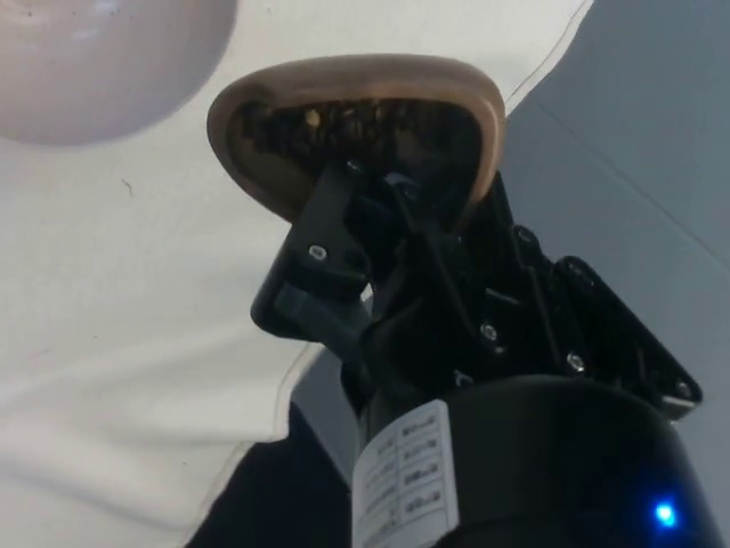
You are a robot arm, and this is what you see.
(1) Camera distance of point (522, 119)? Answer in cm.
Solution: I'd estimate 117.0 centimeters.
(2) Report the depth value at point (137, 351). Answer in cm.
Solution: I'd estimate 50.3 centimeters.
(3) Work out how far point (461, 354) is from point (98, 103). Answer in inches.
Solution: Straight line: 9.0 inches.
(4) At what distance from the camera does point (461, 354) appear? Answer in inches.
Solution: It's about 5.3 inches away.
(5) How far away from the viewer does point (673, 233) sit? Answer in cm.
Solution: Somewhere near 103.9 centimeters.
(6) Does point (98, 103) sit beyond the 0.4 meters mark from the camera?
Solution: no
